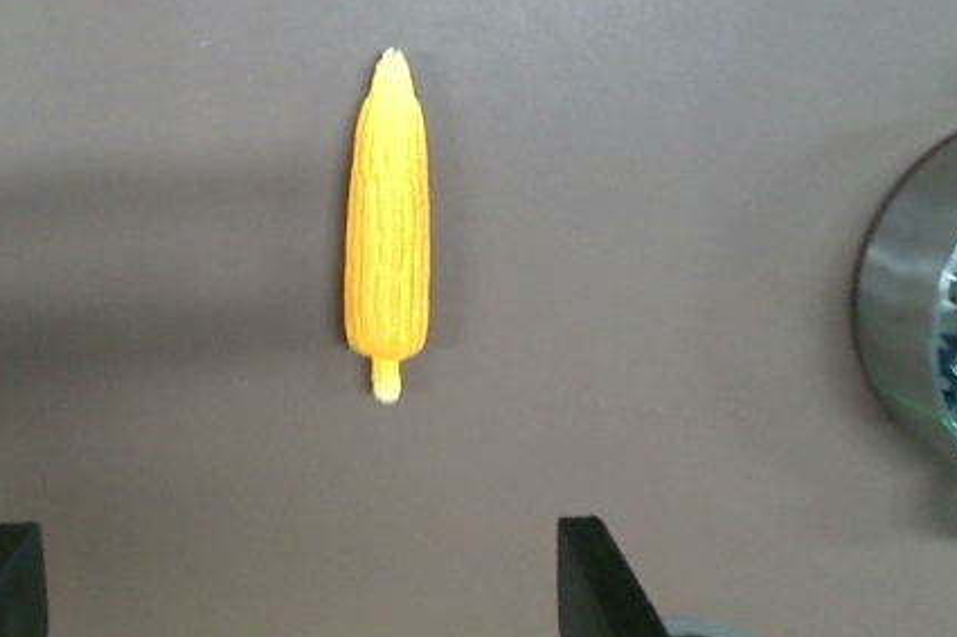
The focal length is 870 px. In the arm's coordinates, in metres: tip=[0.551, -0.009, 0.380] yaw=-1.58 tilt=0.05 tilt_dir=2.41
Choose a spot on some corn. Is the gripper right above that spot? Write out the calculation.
Corn: at (388, 210)
Where the gripper would land: (357, 224)
Error right in the picture ~ 0.018 m
Error up in the picture ~ 0.009 m
Picture right, in the arm's axes = (cos(yaw), sin(yaw)) = (cos(-1.58), sin(-1.58)) = (-0.009, -1.000)
Picture up, in the arm's axes = (-sin(yaw), cos(yaw)) = (1.000, -0.009)
Move = error right * picture right + error up * picture up = 0.018 * (-0.009, -1.000) + 0.009 * (1.000, -0.009) = (0.009, -0.018) m
Target = tip + move = (0.551, -0.009) + (0.009, -0.018) = (0.560, -0.027) m
Distance to move = sqrt(0.009**2 + (-0.018)**2) = 0.02012 m
Lined up (within 0.02 m)? 0.02012 >= 0.02, so no
